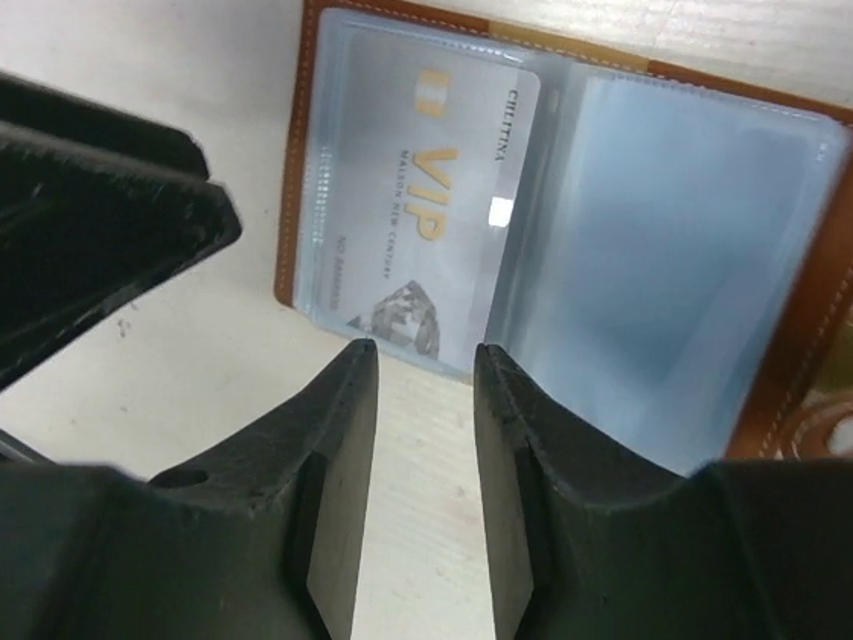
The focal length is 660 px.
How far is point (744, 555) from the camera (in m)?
0.03
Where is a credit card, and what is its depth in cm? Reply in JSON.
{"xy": [434, 113], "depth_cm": 17.7}
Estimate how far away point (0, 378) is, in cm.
11.5
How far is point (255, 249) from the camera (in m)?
0.24
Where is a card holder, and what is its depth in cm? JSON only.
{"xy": [591, 206], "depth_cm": 16.7}
